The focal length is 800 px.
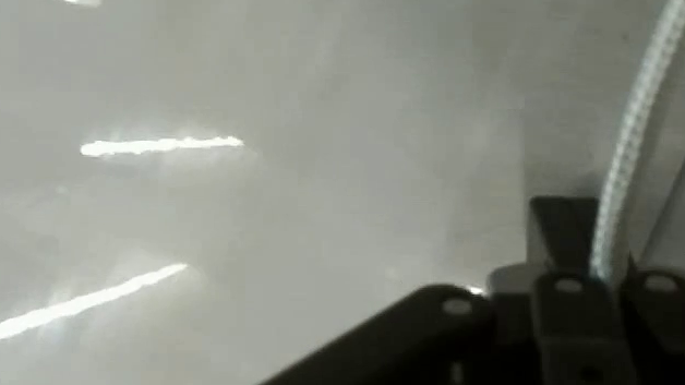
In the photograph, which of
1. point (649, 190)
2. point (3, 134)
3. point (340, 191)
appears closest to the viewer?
point (649, 190)

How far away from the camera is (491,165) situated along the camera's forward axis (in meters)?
0.181

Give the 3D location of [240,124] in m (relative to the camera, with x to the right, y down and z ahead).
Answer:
(-0.025, -0.017, 0.201)

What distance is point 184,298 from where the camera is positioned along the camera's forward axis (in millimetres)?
213

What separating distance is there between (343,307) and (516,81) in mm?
69

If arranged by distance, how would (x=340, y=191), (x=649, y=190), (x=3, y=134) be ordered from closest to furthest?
(x=649, y=190) → (x=340, y=191) → (x=3, y=134)

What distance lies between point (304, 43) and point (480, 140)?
0.159 ft

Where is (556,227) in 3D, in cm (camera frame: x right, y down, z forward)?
(4.1, 0.7, 14.9)

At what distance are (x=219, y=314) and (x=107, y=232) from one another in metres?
0.037

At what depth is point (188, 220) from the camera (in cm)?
20.9

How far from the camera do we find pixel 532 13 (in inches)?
6.85

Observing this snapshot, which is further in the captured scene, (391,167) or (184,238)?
(184,238)

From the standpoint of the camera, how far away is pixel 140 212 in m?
0.213

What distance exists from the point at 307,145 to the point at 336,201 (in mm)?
15

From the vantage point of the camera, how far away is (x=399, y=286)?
7.60 inches

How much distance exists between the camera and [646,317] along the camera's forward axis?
0.116 metres

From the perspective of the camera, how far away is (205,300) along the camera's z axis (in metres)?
0.211

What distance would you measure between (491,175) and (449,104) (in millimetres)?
19

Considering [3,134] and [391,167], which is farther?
[3,134]

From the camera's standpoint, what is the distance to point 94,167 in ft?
0.708

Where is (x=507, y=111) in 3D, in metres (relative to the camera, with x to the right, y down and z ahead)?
(0.038, -0.018, 0.178)

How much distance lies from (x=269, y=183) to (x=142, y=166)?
35 millimetres

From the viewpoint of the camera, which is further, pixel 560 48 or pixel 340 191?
pixel 340 191
